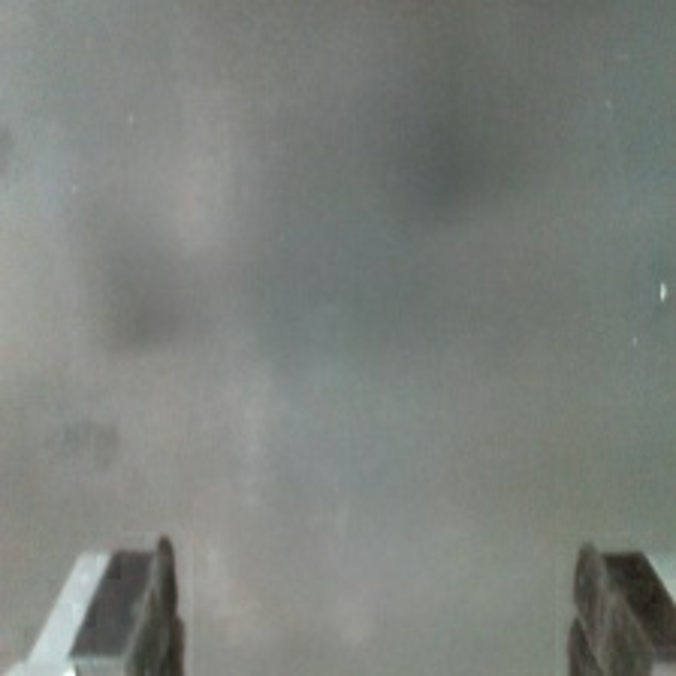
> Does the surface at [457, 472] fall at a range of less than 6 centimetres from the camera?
no
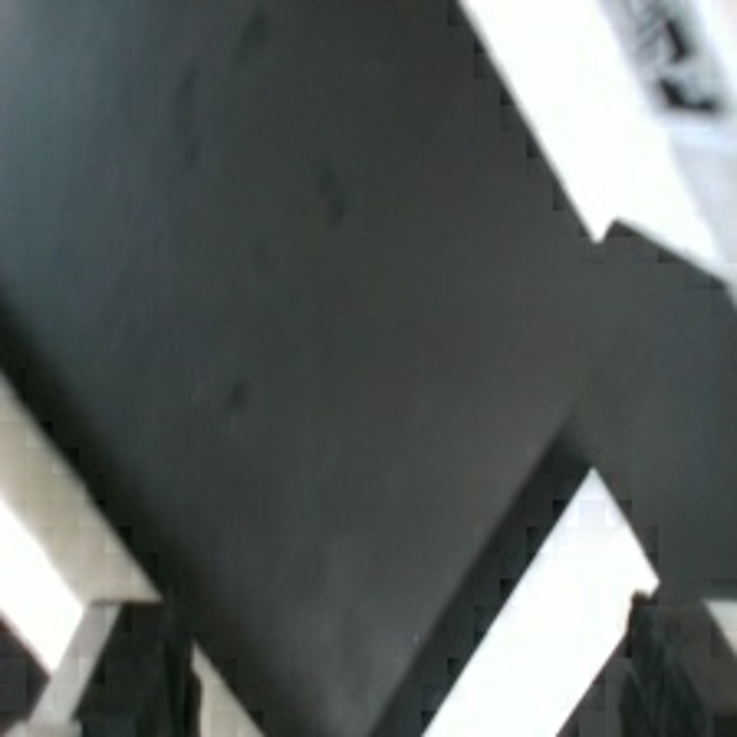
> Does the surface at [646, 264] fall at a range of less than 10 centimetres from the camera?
no
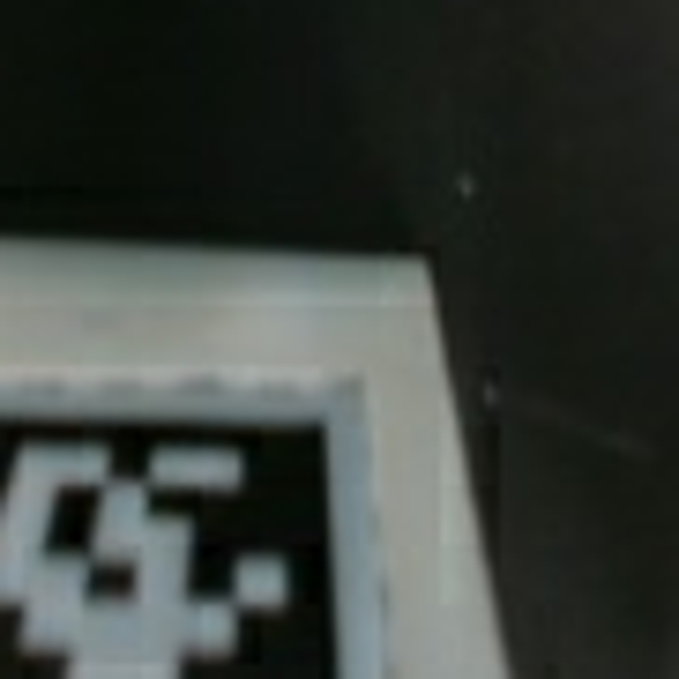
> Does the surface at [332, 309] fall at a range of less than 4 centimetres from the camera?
no
